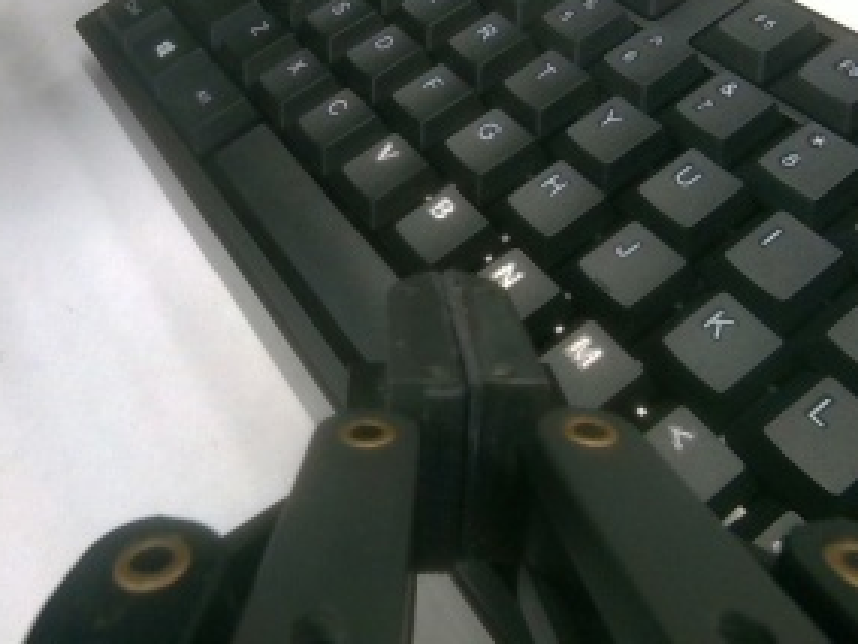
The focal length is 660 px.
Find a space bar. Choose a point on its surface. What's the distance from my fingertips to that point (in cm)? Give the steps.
Where the fingertips would meet: pixel (434, 319), depth ≈ 11.2 cm
Space bar: pixel (336, 273), depth ≈ 12.4 cm
Ahead = object depth − fingertip depth = 12.4 − 11.2 = 1.2 cm
Right of the fingertips ≈ -1.7 cm
Down from the fingertips ≈ -0.8 cm
Total distance = √(ahead² + right² + down²) = √(1.2² + (-1.7)² + (-0.8)²) = 2.2 cm
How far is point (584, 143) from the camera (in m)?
0.125
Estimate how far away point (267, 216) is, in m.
0.134
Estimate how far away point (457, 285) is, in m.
0.093
